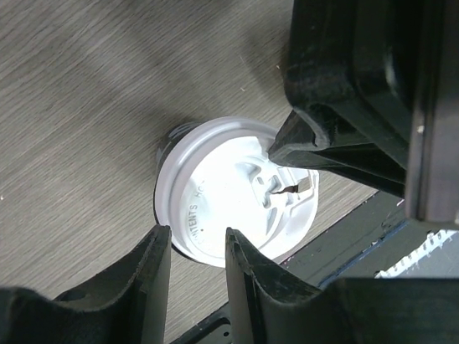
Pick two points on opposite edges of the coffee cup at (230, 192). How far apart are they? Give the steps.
True size: about 9.1 cm
Edges: (154, 192), (317, 192)
Size in pixels = 317 - 154 = 163 px
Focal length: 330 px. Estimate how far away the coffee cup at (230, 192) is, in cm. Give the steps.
Depth = focal length * true size / size in pixels = 330 * 9.1 / 163 = 18.4 cm
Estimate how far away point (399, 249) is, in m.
0.38
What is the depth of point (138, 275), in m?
0.09
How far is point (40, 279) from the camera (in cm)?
27.9
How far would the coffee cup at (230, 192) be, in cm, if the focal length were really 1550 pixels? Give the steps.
Depth = focal length * true size / size in pixels = 1550 * 9.1 / 163 = 86.5 cm
